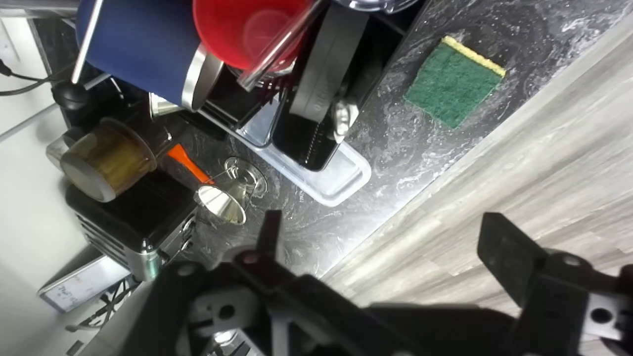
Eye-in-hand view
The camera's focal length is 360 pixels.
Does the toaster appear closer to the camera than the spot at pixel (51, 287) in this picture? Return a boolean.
true

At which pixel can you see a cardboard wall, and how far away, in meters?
can't see any cardboard wall

